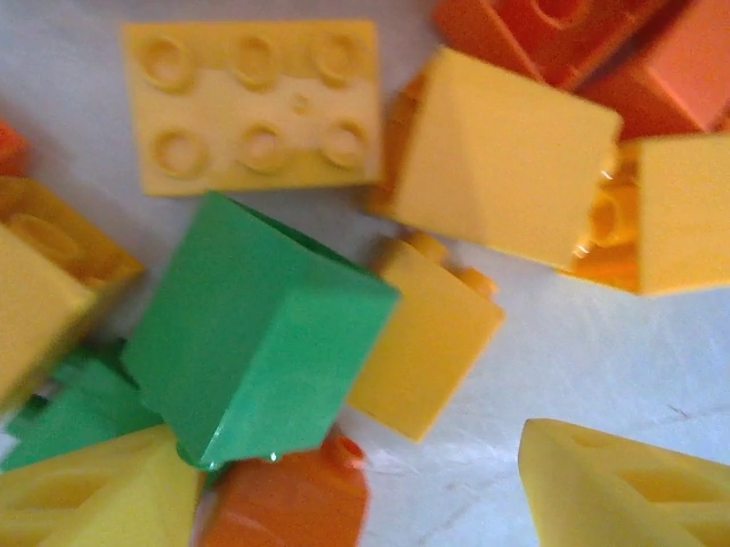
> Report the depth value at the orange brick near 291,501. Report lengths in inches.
Depth: 3.8 in.
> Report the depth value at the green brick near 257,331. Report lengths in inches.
Depth: 2.8 in.
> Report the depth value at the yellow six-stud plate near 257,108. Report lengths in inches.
Depth: 3.4 in.
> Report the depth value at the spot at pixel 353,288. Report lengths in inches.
Depth: 3.1 in.
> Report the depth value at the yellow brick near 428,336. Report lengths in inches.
Depth: 4.0 in.
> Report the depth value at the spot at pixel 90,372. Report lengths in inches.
Depth: 3.7 in.
